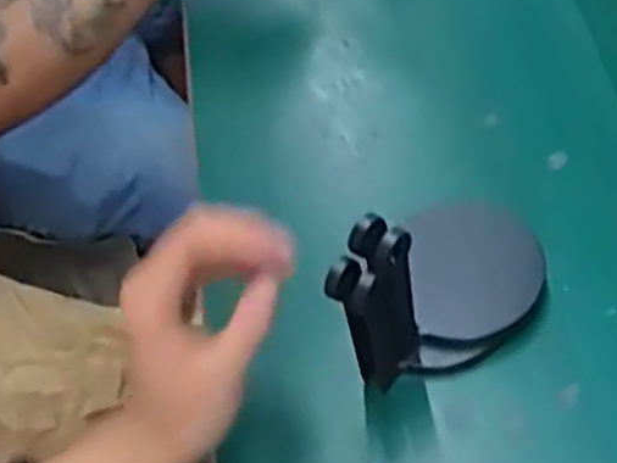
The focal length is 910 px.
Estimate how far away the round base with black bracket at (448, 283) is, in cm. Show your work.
Opposite edges: (323, 289), (547, 289)
True size ≈ 11.6 cm
Apparent size = 547 − 323 = 224 px
Distance = focal length × true size ÷ apparent size = 910 × 11.6 ÷ 224 = 47.1 cm
